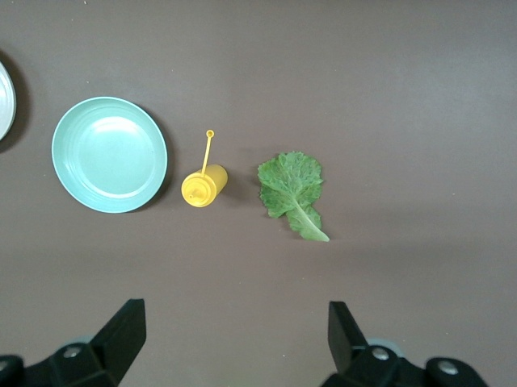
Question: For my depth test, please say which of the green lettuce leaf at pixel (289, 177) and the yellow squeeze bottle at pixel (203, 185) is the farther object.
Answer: The green lettuce leaf.

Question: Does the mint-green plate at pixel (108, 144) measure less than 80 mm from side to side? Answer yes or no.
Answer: No.

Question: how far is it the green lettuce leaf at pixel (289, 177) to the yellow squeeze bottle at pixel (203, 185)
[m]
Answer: Approximately 0.182 m.

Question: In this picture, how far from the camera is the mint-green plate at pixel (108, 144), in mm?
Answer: Approximately 547 mm.

